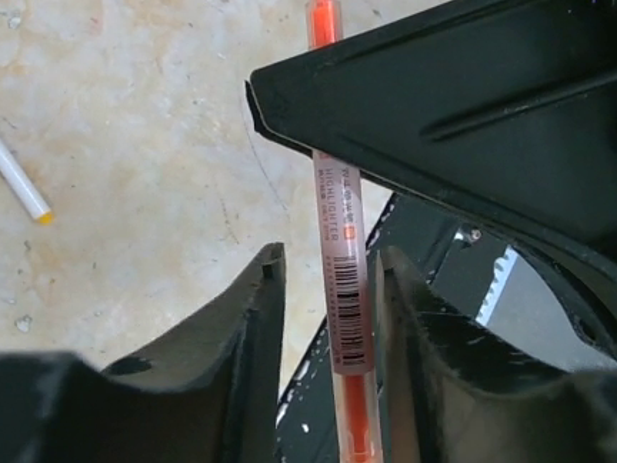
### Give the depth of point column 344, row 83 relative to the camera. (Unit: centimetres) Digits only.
11.0

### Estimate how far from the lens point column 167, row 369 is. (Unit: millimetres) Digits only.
74

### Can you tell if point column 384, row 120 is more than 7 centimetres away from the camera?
Yep

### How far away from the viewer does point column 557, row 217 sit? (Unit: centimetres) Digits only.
11.6

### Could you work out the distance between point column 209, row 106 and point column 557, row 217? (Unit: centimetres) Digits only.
28.3

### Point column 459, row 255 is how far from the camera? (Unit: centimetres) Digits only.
44.1

